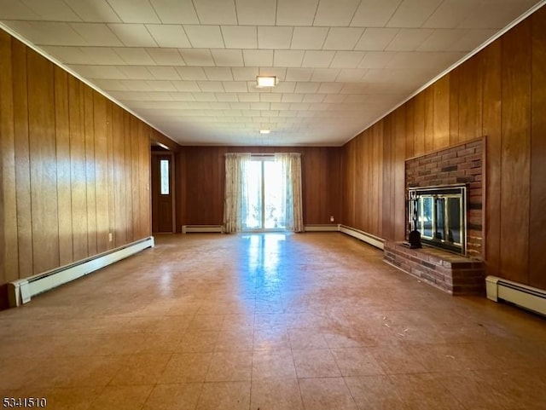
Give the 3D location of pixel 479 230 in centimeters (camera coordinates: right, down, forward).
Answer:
(218, 27, 278)

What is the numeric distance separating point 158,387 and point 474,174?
11.1ft

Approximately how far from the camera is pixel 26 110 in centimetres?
263

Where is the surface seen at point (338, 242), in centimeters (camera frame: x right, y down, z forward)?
(150, 86, 607)

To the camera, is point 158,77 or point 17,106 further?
point 158,77

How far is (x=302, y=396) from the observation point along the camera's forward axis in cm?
132

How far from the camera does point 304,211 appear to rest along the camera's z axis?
8.02m

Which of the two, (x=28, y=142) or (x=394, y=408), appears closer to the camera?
(x=394, y=408)

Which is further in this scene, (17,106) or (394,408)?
(17,106)

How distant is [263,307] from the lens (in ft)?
7.90

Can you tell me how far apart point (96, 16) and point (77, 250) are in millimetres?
2622

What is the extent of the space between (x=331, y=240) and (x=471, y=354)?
15.3 ft

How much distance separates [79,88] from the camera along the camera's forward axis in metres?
3.44

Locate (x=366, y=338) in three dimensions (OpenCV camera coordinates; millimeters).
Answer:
(656, 940, 1856)

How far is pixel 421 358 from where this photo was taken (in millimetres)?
1625

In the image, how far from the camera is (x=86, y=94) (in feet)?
11.7

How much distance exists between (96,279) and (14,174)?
4.90 feet

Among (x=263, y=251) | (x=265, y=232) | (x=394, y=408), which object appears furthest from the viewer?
(x=265, y=232)

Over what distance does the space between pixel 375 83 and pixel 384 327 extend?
10.1ft

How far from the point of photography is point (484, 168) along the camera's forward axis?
2.70m

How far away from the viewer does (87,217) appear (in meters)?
3.54

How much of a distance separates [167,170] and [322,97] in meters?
5.38

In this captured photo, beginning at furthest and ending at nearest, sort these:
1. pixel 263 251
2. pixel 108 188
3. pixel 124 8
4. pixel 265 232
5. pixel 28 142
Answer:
pixel 265 232 > pixel 263 251 > pixel 108 188 > pixel 28 142 > pixel 124 8
